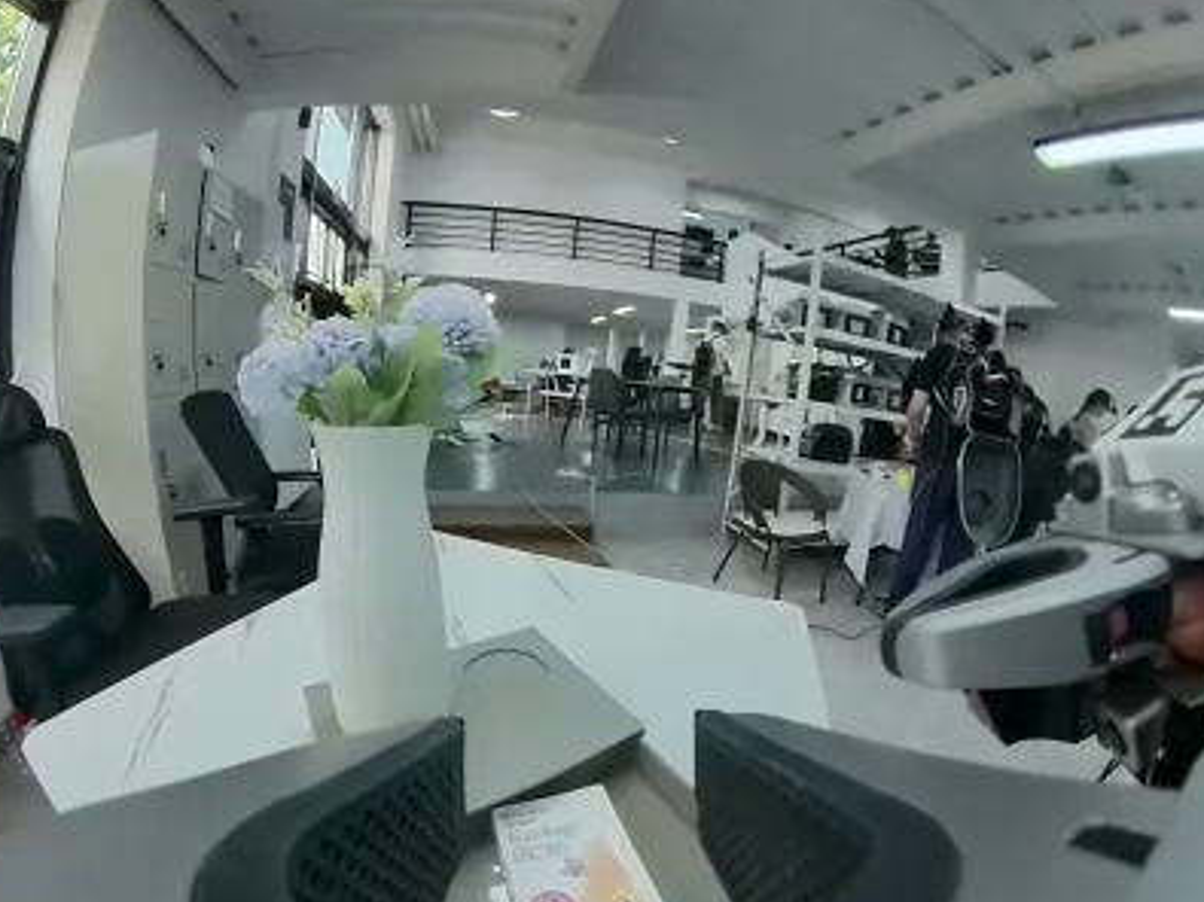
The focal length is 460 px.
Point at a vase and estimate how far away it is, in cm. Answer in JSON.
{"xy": [388, 662], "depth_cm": 29.9}
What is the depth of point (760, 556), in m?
2.797
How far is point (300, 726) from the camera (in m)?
0.369
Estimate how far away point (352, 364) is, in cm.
22.7
